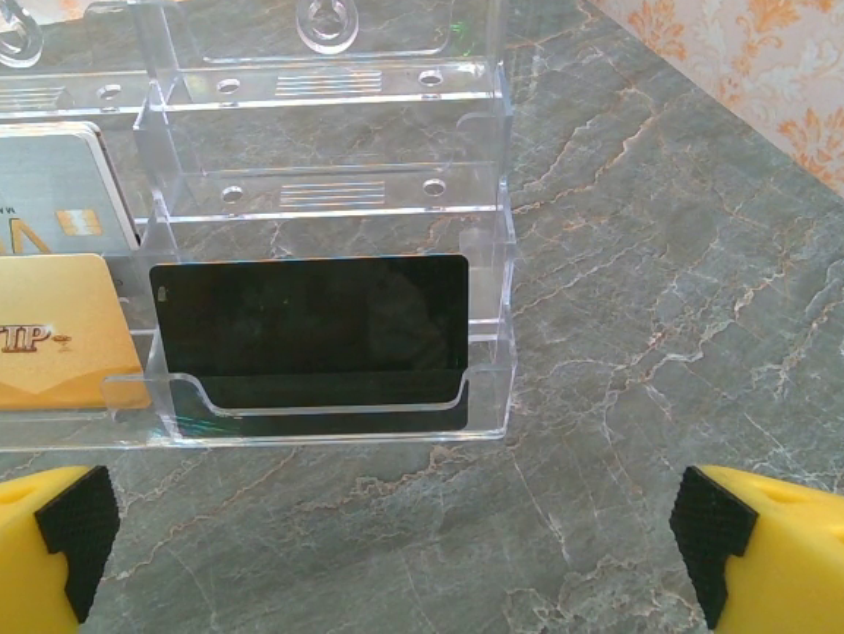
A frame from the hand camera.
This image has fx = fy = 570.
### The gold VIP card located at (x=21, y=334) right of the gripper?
no

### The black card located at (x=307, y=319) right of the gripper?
no

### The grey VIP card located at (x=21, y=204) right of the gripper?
no

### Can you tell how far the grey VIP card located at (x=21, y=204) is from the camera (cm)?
16 cm

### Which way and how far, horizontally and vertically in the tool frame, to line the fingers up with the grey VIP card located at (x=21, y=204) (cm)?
left by 10 cm, up by 2 cm

